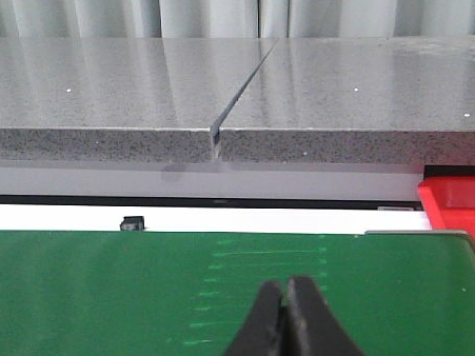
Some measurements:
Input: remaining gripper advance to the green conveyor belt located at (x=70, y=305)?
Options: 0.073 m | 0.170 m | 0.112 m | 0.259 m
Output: 0.170 m
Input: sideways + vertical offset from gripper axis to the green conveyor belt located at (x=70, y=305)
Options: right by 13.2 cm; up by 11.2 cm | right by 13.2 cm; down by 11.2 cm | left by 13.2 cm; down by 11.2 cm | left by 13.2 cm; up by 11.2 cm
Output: left by 13.2 cm; down by 11.2 cm
